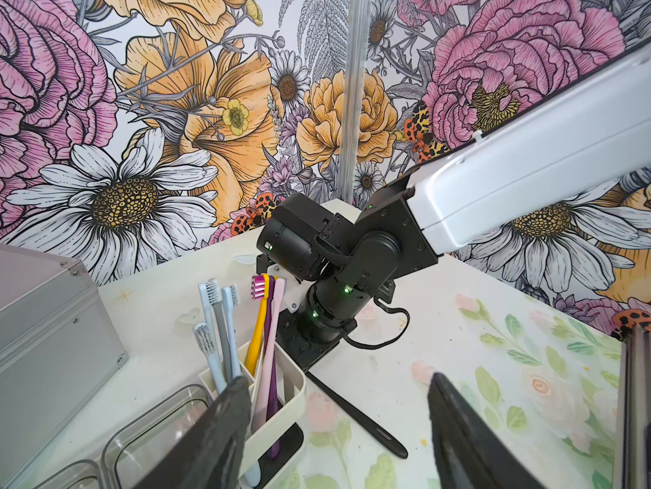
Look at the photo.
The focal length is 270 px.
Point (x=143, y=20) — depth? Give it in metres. 0.43m.
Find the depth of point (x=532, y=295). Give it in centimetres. 60cm.
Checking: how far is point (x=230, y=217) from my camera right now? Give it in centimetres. 67cm.
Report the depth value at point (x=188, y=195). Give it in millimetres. 580mm.
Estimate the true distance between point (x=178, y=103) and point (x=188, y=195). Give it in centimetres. 16cm.
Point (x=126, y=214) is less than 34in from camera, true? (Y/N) Y.
